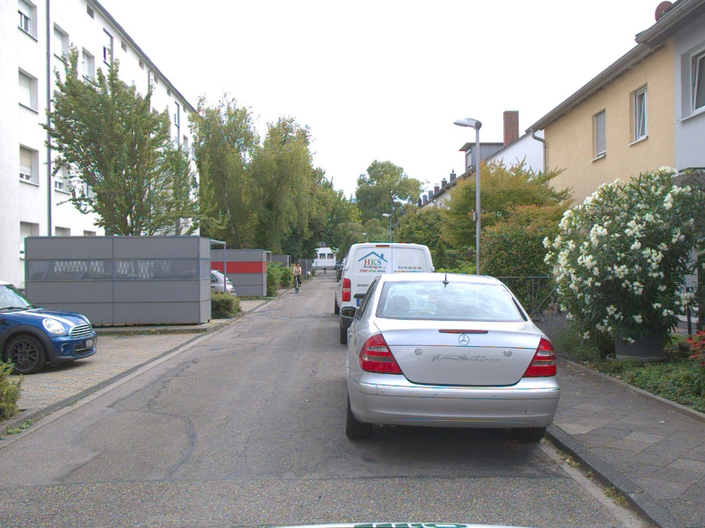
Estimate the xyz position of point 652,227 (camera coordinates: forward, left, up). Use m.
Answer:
(9.10, -3.89, 0.45)

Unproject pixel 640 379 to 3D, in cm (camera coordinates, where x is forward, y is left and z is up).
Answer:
(817, -334, -127)

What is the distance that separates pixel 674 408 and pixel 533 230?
27.1ft

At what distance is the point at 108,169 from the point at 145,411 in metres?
15.9

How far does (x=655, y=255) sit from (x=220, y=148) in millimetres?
43335

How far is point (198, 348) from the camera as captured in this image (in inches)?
558

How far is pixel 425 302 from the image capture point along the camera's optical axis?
5.51 m

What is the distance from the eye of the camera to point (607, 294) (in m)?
9.58

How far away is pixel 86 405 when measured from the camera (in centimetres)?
822

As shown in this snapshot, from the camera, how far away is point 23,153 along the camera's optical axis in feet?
93.1

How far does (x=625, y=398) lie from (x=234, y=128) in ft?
146

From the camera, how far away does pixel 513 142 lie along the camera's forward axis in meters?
34.5

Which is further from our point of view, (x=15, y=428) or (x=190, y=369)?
(x=190, y=369)

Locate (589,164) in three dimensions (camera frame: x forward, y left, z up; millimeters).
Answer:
(20013, -6740, 2695)

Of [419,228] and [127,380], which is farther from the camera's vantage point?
[419,228]

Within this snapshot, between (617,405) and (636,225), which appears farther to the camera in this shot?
(636,225)

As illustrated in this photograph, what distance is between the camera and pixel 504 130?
38.9m

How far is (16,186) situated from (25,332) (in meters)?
17.5

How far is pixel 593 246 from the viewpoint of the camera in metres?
9.38

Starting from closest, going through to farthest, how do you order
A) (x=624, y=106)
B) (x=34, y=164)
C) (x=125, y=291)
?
(x=624, y=106), (x=125, y=291), (x=34, y=164)

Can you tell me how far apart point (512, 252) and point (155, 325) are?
32.2 ft

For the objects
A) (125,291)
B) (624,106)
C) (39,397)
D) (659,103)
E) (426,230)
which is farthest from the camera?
(426,230)

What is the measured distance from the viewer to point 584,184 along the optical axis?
20.5 metres
